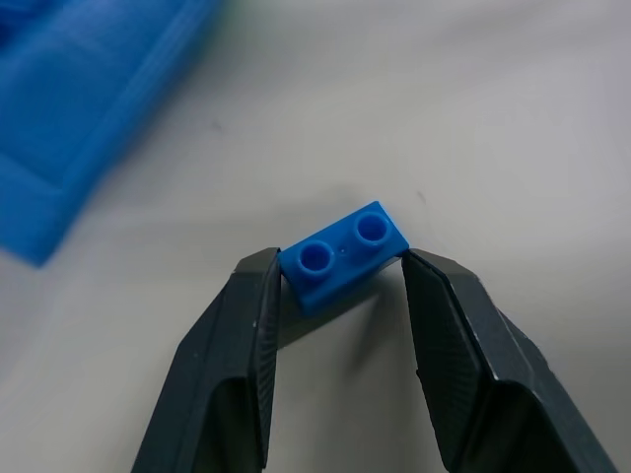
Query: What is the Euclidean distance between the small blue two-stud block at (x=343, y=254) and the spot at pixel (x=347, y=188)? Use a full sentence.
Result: distance from the small blue two-stud block at (x=343, y=254) to the spot at pixel (x=347, y=188) is roughly 0.030 m
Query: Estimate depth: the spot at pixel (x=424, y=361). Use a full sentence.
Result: The distance from the camera to the spot at pixel (x=424, y=361) comes out to 0.090 m.
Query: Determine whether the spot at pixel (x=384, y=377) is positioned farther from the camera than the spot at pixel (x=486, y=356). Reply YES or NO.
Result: YES.
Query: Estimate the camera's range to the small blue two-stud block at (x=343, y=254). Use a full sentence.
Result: The distance from the camera to the small blue two-stud block at (x=343, y=254) comes out to 0.095 m.
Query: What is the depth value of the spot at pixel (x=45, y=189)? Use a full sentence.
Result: The estimated depth of the spot at pixel (x=45, y=189) from the camera is 0.091 m.
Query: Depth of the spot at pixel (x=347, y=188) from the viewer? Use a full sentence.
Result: In camera coordinates, the spot at pixel (x=347, y=188) has a depth of 0.119 m.
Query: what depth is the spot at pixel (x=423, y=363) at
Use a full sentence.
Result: In camera coordinates, the spot at pixel (x=423, y=363) has a depth of 0.089 m.
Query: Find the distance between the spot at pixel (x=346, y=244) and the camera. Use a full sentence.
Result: Relative to the camera, the spot at pixel (x=346, y=244) sits at a depth of 0.096 m.
